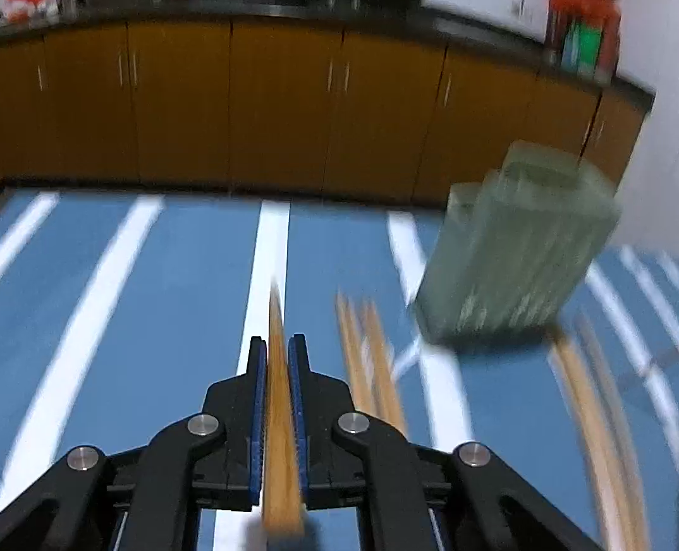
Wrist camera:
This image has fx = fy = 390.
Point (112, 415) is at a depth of 199 millimeters.
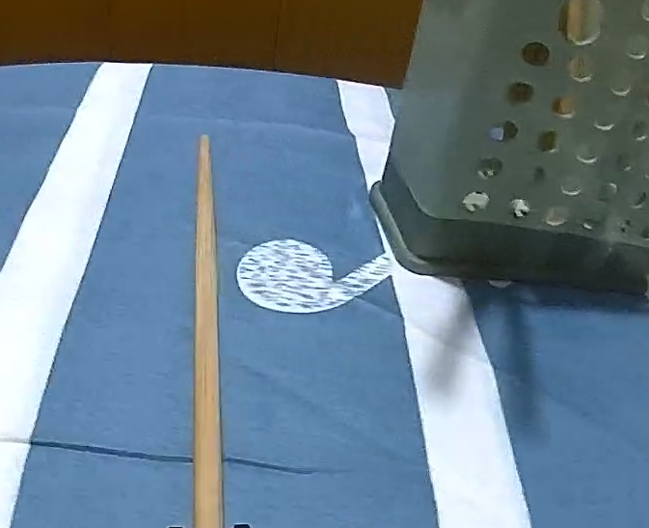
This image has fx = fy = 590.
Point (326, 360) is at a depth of 170 millimeters.
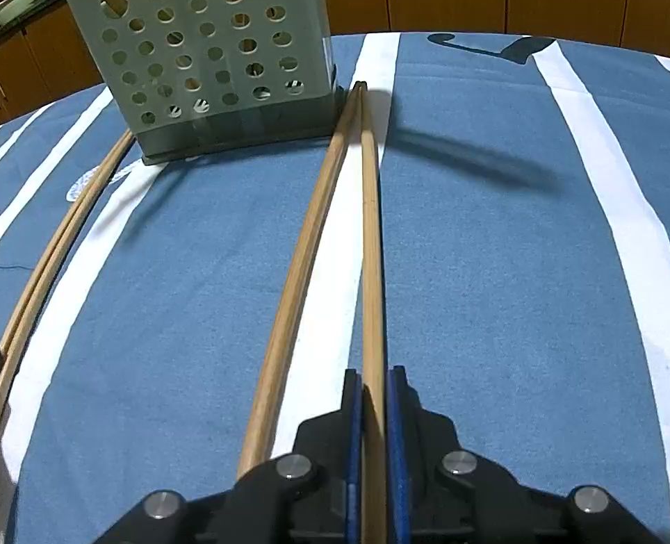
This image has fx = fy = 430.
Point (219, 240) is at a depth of 185 millimeters.
